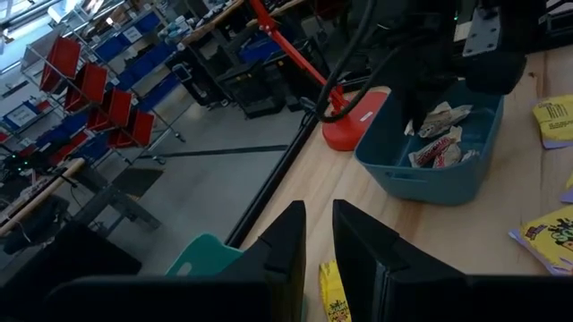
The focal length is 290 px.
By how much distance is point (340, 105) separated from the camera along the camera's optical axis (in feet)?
1.71

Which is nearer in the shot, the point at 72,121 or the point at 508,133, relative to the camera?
the point at 508,133

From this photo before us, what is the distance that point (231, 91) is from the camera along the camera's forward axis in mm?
3106

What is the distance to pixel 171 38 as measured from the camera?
3478 mm

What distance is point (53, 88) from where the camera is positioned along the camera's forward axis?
3.11 m

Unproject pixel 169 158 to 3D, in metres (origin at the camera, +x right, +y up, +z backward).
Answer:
(-1.530, 0.060, -3.727)

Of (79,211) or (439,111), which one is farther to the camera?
(79,211)

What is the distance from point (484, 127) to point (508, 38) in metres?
0.19

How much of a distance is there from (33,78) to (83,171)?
7.567 ft

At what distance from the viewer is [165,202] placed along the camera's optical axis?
2855 millimetres

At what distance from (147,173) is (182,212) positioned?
5.071 ft

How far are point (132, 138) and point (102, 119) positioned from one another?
412mm

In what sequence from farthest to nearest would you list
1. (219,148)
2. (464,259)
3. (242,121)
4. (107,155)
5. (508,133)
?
1. (107,155)
2. (242,121)
3. (219,148)
4. (508,133)
5. (464,259)

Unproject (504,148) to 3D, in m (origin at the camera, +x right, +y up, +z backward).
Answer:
(0.271, 0.019, -0.359)

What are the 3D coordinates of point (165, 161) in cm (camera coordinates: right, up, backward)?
(-158.8, 2.5, -372.9)

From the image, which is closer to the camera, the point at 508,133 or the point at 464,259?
the point at 464,259

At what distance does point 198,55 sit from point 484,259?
3.75 meters

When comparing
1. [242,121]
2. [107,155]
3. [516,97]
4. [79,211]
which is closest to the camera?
[516,97]

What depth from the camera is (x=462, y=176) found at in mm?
295

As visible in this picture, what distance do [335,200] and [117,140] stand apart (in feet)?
13.32

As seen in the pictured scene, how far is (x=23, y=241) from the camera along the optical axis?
2.37m

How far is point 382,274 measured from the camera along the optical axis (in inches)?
2.38

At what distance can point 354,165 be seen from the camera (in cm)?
48.9
